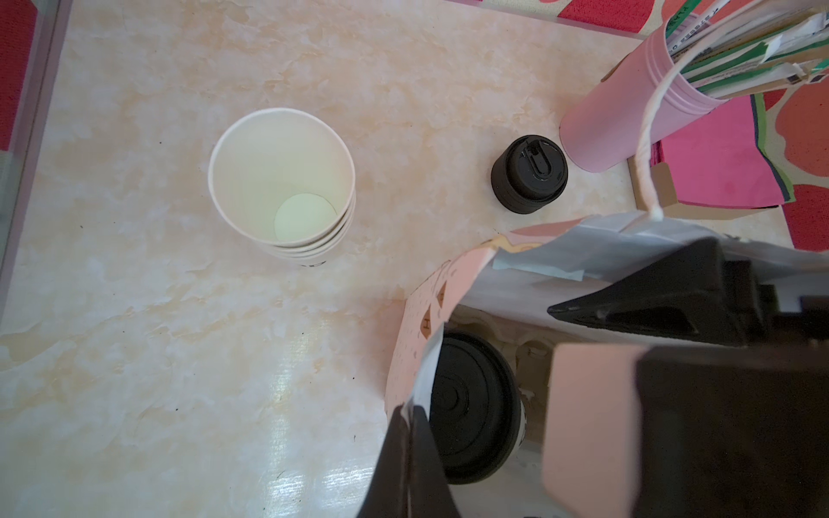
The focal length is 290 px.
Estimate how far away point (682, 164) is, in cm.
42.3
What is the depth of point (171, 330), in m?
0.289
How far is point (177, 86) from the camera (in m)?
0.338
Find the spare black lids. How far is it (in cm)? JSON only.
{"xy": [529, 175], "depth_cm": 35.9}
